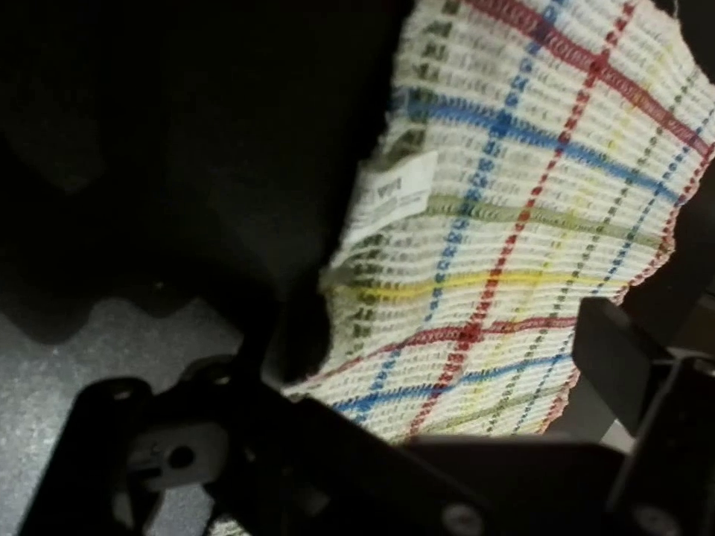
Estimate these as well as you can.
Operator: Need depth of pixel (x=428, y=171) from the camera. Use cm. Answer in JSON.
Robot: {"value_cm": 16.4}
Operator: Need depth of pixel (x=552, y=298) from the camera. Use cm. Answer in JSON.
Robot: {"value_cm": 27.8}
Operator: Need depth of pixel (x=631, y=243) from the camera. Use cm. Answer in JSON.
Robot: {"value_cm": 31.5}
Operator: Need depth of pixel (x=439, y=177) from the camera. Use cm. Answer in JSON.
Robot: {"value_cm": 17.0}
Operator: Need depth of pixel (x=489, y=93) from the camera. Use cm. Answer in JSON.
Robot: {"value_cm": 16.7}
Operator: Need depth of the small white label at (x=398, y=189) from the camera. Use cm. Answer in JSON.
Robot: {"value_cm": 15.8}
